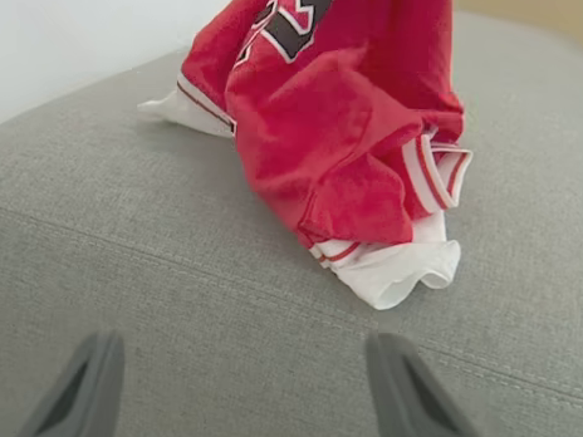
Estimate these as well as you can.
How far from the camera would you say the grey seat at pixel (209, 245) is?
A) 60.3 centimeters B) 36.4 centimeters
B
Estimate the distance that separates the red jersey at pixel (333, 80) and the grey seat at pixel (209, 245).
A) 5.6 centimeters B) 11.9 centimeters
B
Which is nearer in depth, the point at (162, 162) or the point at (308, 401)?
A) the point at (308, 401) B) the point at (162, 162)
A
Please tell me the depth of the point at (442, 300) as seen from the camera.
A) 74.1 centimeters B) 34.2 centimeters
B
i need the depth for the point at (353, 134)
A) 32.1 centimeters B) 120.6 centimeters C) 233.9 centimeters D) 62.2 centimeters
A
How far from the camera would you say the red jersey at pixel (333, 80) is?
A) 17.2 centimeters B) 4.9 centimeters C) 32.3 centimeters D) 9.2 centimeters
C
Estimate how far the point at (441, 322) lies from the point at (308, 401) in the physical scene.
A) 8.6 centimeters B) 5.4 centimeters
A
